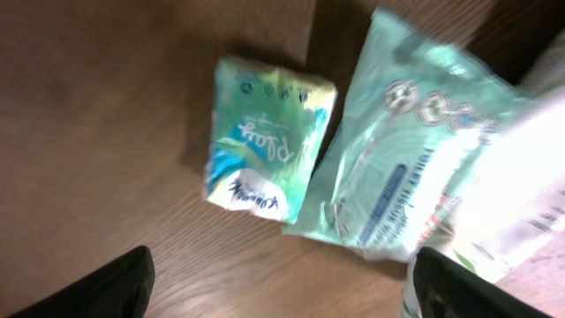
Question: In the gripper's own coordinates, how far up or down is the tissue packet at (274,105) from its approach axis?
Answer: Up: 0.040 m

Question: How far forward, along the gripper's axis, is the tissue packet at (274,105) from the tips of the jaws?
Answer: 0.051 m

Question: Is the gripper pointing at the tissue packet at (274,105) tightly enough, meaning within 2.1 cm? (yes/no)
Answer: No

